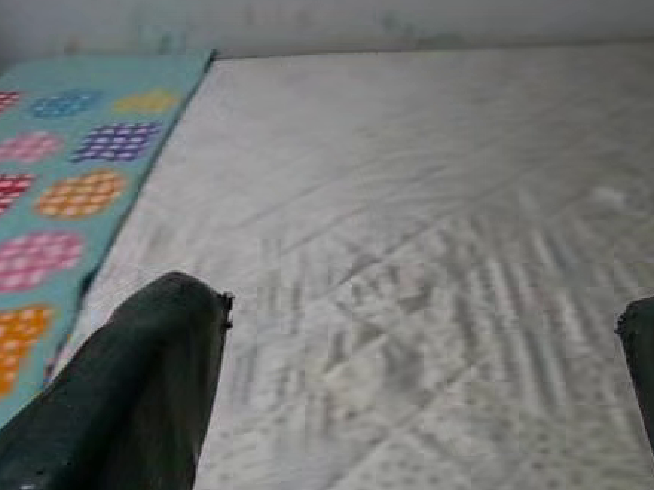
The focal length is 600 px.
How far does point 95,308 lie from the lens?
687 millimetres

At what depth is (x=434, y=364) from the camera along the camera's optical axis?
570mm

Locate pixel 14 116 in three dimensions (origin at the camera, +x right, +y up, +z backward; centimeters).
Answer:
(-55.5, 22.6, -114.7)

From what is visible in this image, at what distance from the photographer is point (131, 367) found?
0.235ft

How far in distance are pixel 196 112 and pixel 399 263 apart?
584 millimetres

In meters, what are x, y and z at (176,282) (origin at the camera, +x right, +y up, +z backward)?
(-0.023, -0.006, -0.096)

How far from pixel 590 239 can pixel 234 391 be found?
0.458 metres

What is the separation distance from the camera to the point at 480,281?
2.197 feet

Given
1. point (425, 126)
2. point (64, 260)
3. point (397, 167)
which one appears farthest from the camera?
point (425, 126)

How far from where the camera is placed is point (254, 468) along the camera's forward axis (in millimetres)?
494

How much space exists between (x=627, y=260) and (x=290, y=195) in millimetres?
446

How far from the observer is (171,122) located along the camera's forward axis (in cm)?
108.8

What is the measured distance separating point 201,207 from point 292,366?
1.125ft

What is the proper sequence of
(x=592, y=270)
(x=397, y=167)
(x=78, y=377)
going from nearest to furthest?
1. (x=78, y=377)
2. (x=592, y=270)
3. (x=397, y=167)

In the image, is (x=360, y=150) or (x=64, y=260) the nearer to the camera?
(x=64, y=260)

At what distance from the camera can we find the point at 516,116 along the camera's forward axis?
103.2 cm

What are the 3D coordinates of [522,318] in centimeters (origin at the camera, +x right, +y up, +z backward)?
(20.2, -7.7, -61.2)

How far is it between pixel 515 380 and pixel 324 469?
19.3 cm

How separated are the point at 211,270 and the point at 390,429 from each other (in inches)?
12.34

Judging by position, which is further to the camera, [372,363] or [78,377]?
[372,363]

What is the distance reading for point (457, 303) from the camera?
2.104 feet

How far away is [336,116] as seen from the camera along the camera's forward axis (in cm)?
107.8

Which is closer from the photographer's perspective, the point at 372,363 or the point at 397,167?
the point at 372,363
